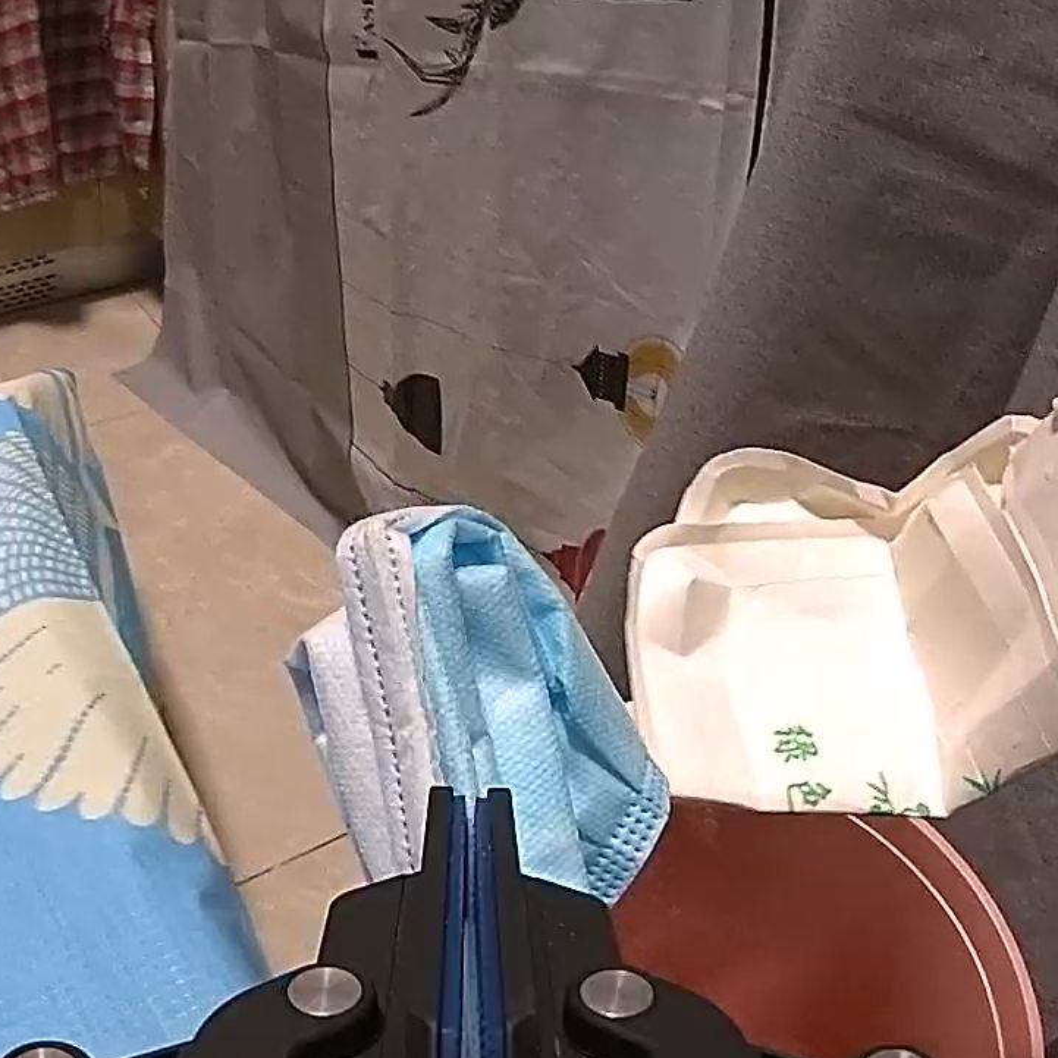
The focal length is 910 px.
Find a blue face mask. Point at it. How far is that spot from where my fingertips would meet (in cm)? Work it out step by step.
Where the fingertips would meet: at (471, 822), depth ≈ 13.1 cm
Blue face mask: at (451, 668), depth ≈ 14.0 cm
Ahead = object depth − fingertip depth = 14.0 − 13.1 = 0.9 cm
Right of the fingertips ≈ -0.3 cm
Down from the fingertips ≈ -2.2 cm
Straight-line distance = √(ahead² + right² + down²) = √(0.9² + (-0.3)² + (-2.2)²) = 2.4 cm
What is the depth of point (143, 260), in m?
1.190
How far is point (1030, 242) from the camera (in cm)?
26.2
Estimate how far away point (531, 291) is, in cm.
47.9
